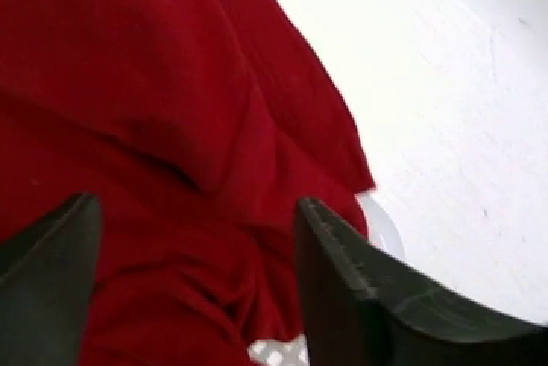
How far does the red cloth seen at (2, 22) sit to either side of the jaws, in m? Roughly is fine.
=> left by 0.09 m
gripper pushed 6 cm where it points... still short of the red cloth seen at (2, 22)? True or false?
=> true
